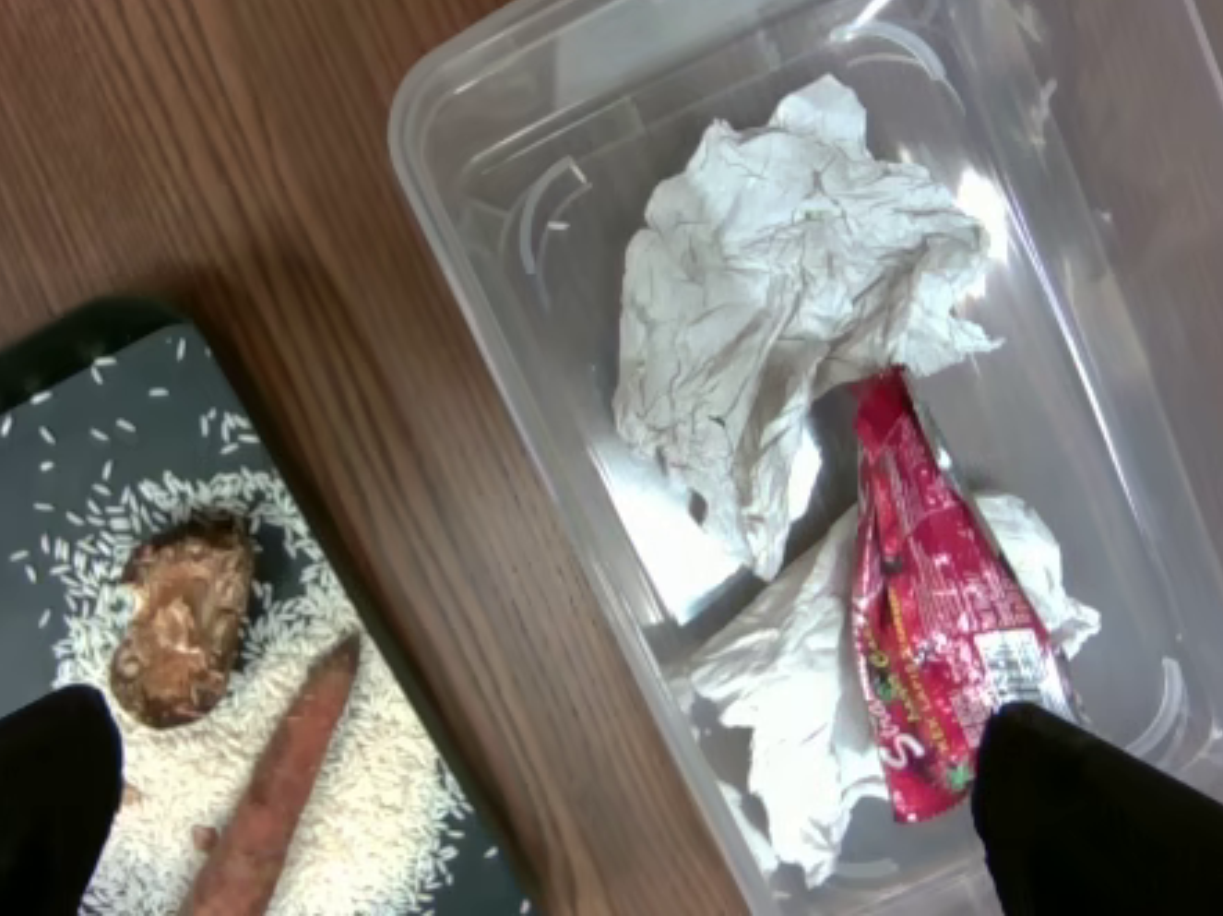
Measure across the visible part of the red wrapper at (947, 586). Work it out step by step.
Actual span ≈ 4.6 cm
Opposite edges: (853, 609), (1007, 572)
Apparent span = √((1007 - 853)² + (609 - 572)²) = 158 px
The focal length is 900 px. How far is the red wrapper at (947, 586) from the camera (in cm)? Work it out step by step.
Depth = focal length × actual span / apparent span = 900 × 4.6 / 158 = 26.2 cm
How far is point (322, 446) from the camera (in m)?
0.300
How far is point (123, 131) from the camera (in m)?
0.286
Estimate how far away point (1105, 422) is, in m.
0.309
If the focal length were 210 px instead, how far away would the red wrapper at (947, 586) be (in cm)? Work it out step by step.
Depth = focal length × actual span / apparent span = 210 × 4.6 / 158 = 6.1 cm
